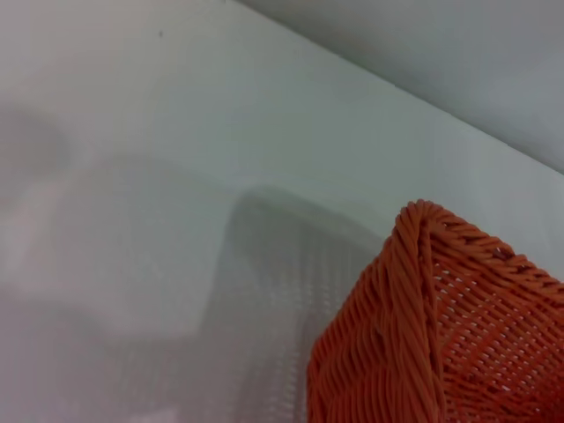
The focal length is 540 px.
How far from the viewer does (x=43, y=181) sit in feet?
0.850

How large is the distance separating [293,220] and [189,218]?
0.069 meters

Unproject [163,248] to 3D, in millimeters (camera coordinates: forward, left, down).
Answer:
(275, 58, 18)

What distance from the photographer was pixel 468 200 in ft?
1.436

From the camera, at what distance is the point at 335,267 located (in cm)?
33.2

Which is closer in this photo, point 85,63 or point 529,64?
point 85,63

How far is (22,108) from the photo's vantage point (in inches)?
10.45

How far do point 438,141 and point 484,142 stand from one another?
0.067 meters

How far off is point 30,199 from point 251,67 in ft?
0.565

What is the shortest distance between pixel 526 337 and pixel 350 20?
0.792 feet

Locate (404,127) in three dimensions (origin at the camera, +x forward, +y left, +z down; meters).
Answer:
(0.423, -0.101, -0.068)

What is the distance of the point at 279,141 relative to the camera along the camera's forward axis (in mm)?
346

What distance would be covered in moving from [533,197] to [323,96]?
0.790 feet

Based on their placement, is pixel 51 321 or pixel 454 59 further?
pixel 454 59

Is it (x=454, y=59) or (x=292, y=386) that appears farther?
(x=454, y=59)

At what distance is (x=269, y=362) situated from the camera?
27.8 centimetres

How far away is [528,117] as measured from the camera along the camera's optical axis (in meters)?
0.473

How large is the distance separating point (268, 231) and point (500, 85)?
0.250 meters

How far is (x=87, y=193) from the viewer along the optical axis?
0.268 m

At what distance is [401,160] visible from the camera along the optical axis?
0.406 meters

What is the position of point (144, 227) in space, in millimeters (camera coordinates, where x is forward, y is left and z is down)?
(274, 67, 7)
